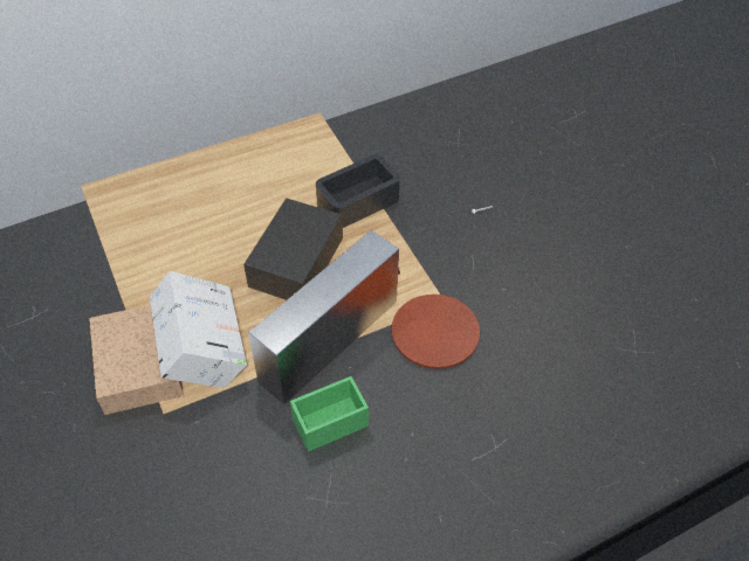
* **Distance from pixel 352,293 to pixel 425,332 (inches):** 4.7 inches
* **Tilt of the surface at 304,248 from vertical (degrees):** 90°
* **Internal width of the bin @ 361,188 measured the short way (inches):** 1.7 inches
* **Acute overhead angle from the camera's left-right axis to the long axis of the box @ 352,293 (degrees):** 48°
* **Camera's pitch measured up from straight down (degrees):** 38°
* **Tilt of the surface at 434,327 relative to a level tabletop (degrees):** 0°
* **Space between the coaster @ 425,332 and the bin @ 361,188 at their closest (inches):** 5.6 inches
